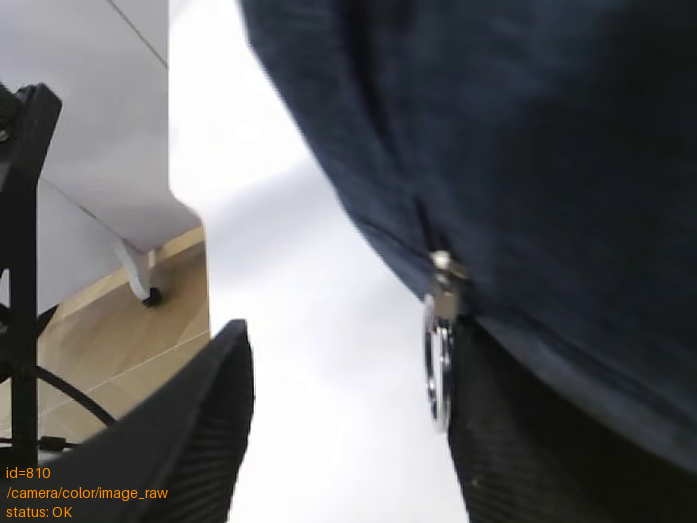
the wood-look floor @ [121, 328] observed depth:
1442 mm.
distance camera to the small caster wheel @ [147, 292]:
1429 mm.
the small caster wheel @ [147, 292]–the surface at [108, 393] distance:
265 mm.
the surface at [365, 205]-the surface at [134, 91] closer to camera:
The surface at [365, 205].
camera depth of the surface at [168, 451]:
72 mm.
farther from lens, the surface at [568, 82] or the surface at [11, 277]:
The surface at [11, 277].
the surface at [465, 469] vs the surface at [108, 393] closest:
The surface at [465, 469].
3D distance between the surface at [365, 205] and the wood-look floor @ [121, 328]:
1490 mm.
